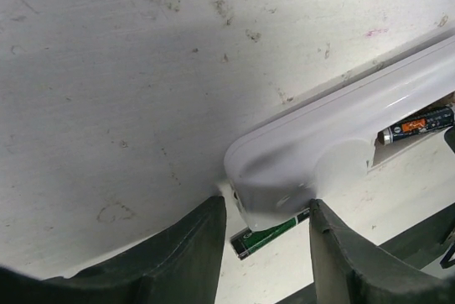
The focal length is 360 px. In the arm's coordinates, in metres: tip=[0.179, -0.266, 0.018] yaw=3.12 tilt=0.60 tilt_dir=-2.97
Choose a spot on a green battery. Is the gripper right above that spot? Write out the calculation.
Green battery: pixel (250, 241)
Where the gripper would land: (266, 203)
Gap right in the image ~ -0.005 m
Gap up in the image ~ -0.031 m
Image right, in the arm's axes = (cos(yaw), sin(yaw)) = (cos(3.12), sin(3.12)) = (-1.000, 0.022)
Image up, in the arm's axes = (-sin(yaw), cos(yaw)) = (-0.022, -1.000)
Move = gap right * image right + gap up * image up = -0.005 * (-1.000, 0.022) + (-0.031) * (-0.022, -1.000) = (0.006, 0.031) m
Goal = tip + move = (0.179, -0.266) + (0.006, 0.031) = (0.185, -0.235) m
Distance to move = sqrt(0.006**2 + 0.031**2) = 0.032 m
Lined up (within 0.02 m)? 0.032 >= 0.02, so no
